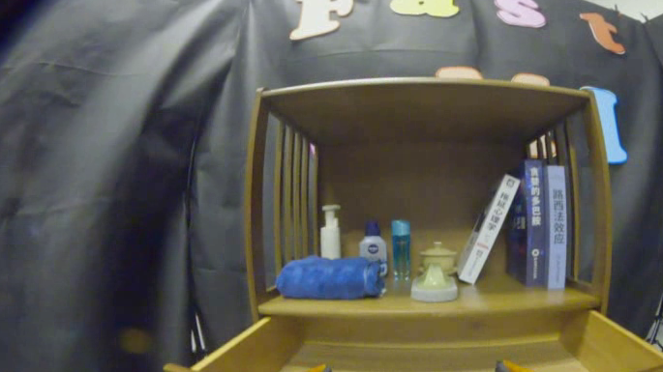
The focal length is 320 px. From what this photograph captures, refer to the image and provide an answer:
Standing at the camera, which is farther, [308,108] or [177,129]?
[177,129]

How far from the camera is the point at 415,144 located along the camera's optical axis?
772mm

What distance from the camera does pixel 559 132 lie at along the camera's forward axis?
1.705 ft

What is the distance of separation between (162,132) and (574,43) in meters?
1.289

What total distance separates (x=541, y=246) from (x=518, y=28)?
85.5 centimetres

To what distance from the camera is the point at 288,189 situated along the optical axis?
2.052 feet

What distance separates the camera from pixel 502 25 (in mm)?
817

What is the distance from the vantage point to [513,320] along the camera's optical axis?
0.431 m

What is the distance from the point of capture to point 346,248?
0.765 m

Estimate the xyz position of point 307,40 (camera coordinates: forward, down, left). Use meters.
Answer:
(0.975, -0.573, 0.117)

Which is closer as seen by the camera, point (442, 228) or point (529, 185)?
point (529, 185)

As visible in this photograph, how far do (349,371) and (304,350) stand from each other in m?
0.116

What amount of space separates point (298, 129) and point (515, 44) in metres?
0.740

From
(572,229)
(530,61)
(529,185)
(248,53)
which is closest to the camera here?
(572,229)

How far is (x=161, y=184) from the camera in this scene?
2.512 feet

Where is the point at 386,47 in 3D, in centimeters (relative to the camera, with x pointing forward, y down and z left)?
(89.5, -50.2, -13.5)

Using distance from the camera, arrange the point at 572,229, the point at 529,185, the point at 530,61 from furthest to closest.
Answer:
the point at 530,61 > the point at 529,185 > the point at 572,229

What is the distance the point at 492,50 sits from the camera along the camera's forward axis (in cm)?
81.0

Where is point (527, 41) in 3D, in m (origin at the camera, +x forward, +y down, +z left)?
(0.789, -0.591, -0.567)

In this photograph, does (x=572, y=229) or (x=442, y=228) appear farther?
(x=442, y=228)

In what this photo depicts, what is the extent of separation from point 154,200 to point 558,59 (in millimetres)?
1257

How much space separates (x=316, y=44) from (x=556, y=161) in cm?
82.0

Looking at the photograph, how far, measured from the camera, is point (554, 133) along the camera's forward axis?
52.1 centimetres
